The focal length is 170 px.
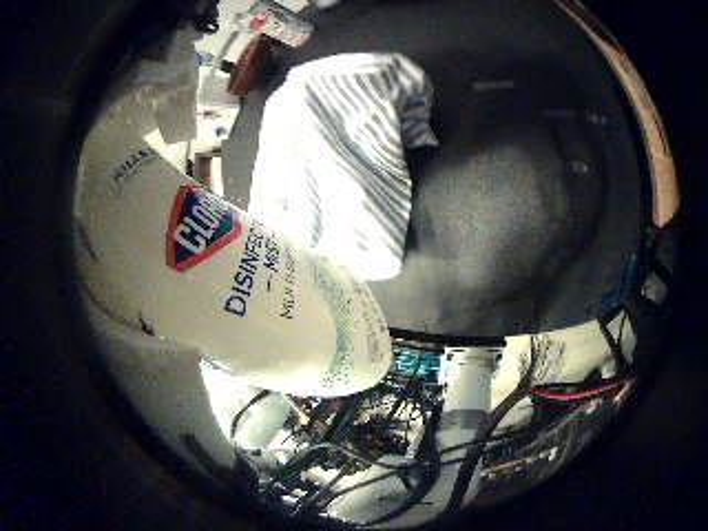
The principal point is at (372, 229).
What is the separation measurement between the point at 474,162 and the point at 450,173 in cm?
3.0

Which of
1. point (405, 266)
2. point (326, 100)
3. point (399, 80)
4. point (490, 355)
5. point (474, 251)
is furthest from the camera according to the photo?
point (490, 355)

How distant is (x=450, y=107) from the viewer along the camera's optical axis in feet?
0.522

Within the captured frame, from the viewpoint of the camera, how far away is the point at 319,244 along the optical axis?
0.274 m

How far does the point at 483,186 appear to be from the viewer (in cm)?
16.0

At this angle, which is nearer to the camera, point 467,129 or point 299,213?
point 467,129

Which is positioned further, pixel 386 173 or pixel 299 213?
pixel 299 213

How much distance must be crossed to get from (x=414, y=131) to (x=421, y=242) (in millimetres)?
129

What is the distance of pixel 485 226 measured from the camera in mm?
165

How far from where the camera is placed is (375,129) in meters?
0.138

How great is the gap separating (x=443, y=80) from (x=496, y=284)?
0.257 metres

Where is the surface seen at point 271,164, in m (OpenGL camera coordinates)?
(-0.223, 0.127, -0.309)

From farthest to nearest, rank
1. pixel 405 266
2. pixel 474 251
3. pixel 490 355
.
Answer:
1. pixel 490 355
2. pixel 405 266
3. pixel 474 251

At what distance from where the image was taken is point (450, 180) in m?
0.176

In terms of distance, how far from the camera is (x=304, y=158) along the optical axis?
0.735 ft

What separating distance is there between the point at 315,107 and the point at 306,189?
12.9 cm

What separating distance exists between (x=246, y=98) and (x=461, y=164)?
678mm

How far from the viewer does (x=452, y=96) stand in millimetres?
155

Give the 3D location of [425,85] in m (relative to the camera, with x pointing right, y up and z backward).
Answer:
(0.044, 0.120, -0.113)

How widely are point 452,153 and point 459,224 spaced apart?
0.081 metres

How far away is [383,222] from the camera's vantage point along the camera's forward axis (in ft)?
0.582

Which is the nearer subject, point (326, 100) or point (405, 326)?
point (326, 100)

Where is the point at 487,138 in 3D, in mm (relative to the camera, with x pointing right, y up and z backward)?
(123, 94, -148)
